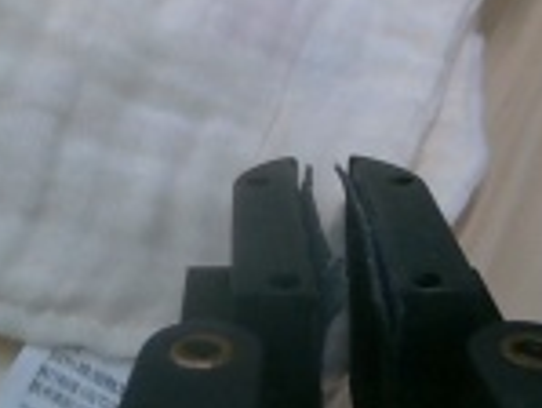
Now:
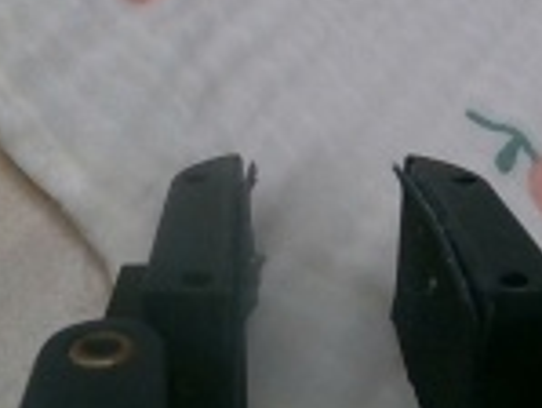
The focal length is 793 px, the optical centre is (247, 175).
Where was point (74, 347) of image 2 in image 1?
on the gripper
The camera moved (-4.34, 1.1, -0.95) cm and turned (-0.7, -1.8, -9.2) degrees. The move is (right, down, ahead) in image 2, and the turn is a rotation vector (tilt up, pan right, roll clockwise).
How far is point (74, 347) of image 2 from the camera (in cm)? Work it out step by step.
In image 1: it moves with the camera, so can't triangulate
Depth by eye ≈ 7.0 cm
